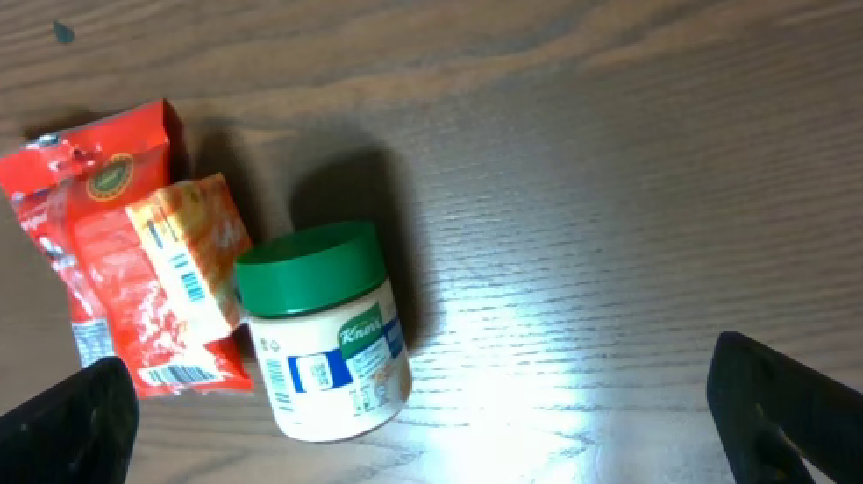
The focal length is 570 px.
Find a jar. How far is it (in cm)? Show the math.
Location: (313, 277)
Endpoints: (257, 352), (396, 314)
Apparent size = √((396 − 257)² + (352 − 314)²) = 144 px
Actual size ≈ 6.1 cm
Depth = focal length × actual size / apparent size = 570 × 6.1 / 144 = 24.1 cm
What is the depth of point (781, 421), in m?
0.077
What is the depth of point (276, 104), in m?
0.287
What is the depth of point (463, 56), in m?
0.256
